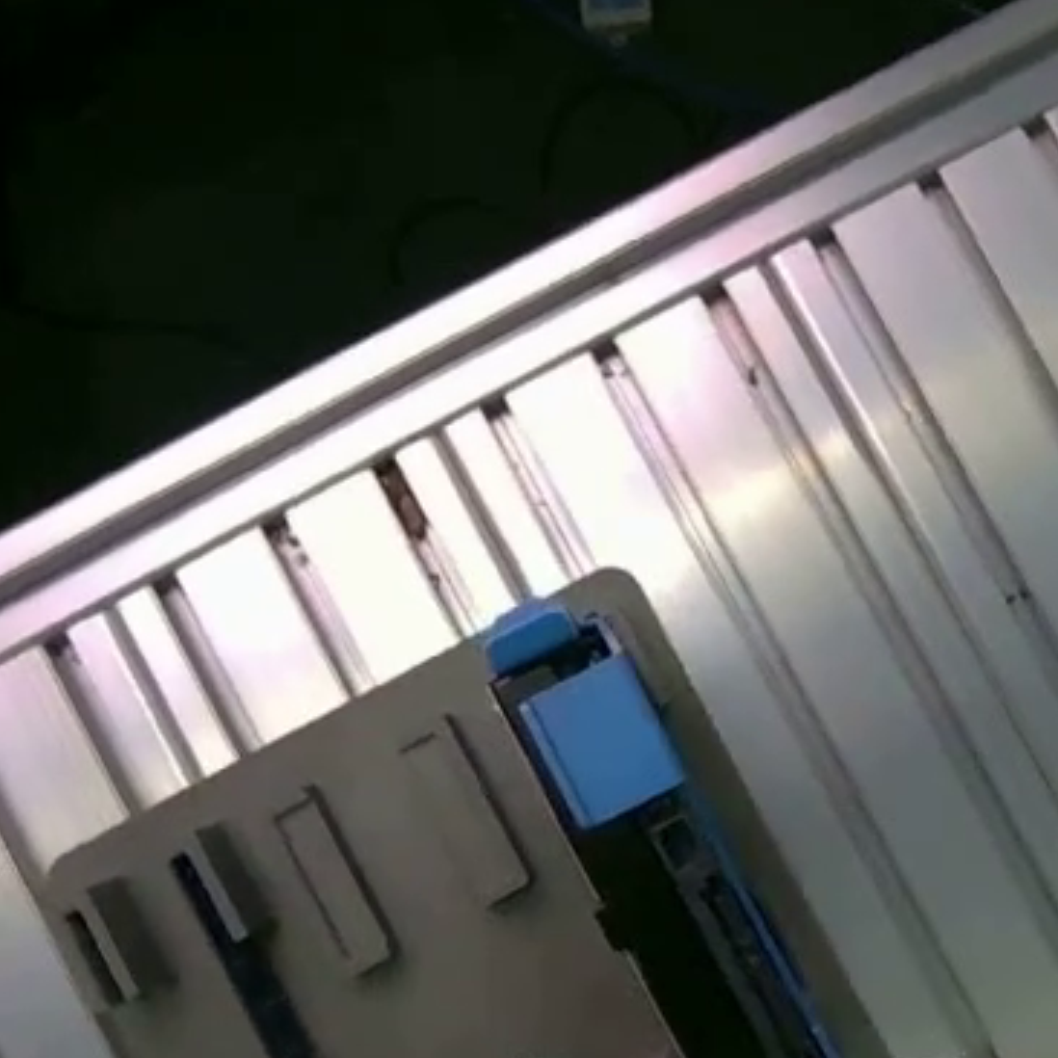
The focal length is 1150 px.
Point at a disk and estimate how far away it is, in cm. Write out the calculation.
Position in the image: (672, 888)
Edges: (604, 932), (731, 864)
Size in pixels = √((731 - 604)² + (932 - 864)²) = 144 px
Real size ≈ 2.6 cm
Distance = focal length · real size / size in pixels = 1150 · 2.6 / 144 = 20.8 cm
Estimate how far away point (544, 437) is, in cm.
36.9
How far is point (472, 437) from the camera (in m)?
0.37
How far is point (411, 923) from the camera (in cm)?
35.3
